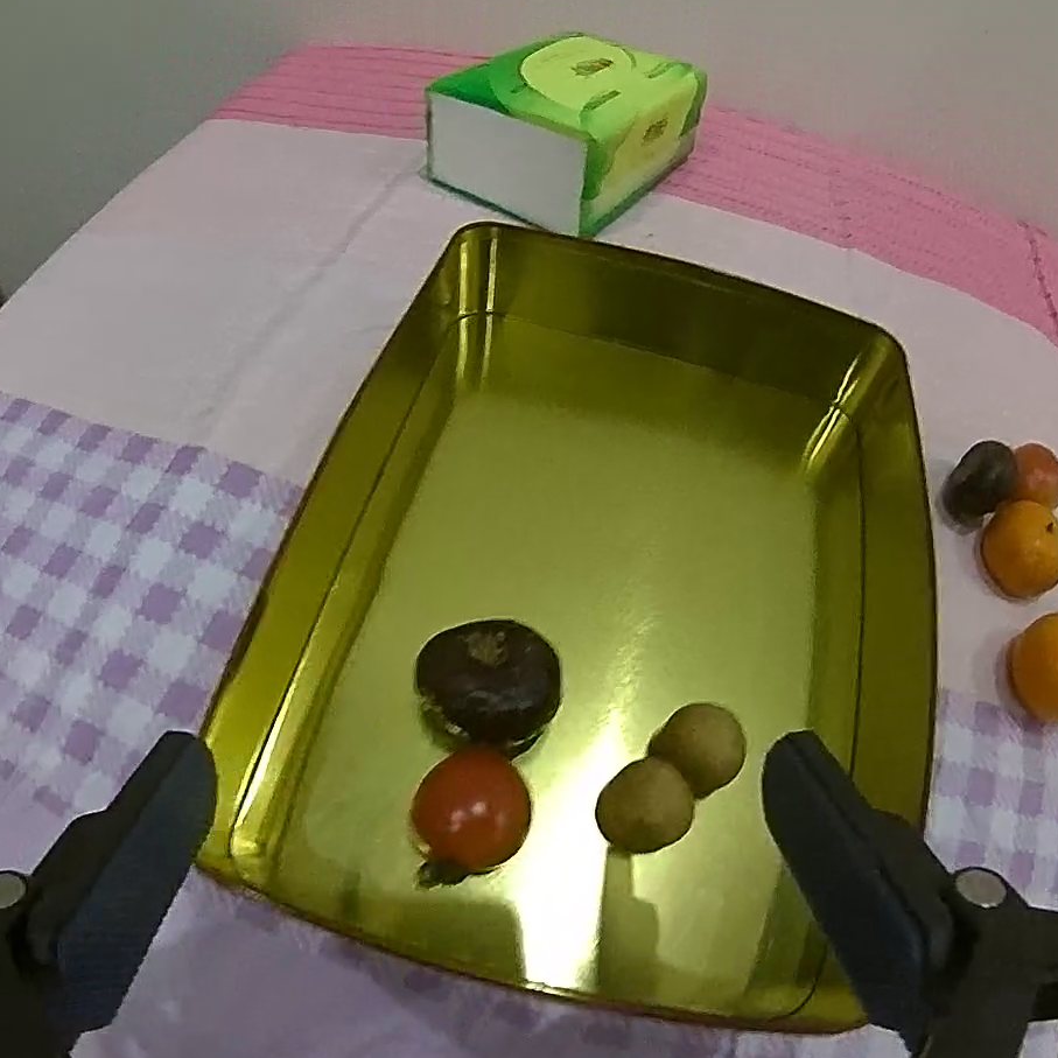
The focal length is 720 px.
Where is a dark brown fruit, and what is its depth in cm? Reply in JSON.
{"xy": [484, 674], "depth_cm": 18.6}
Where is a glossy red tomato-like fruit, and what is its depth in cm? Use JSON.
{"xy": [471, 812], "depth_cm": 16.7}
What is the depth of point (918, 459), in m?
0.21
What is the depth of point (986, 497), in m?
0.23
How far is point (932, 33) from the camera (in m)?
0.31
